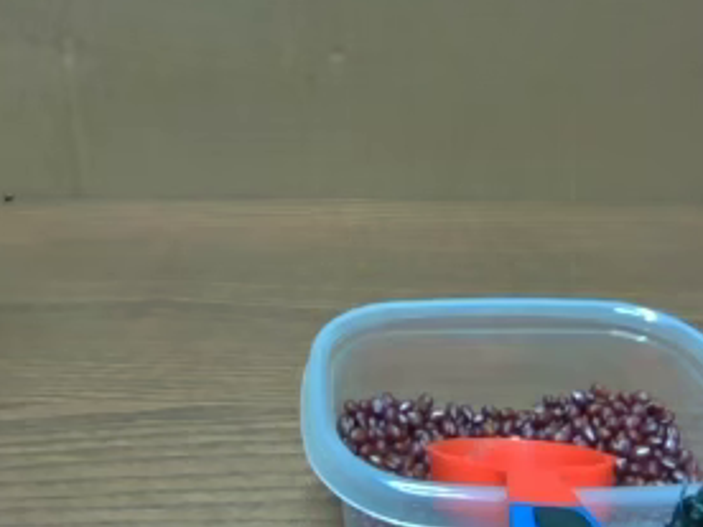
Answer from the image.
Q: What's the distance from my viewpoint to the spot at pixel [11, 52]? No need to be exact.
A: 22 inches
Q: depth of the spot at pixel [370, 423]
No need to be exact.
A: 14 inches
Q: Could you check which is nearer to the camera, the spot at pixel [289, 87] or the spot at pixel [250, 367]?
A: the spot at pixel [250, 367]
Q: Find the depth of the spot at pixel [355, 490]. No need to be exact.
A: 10 inches
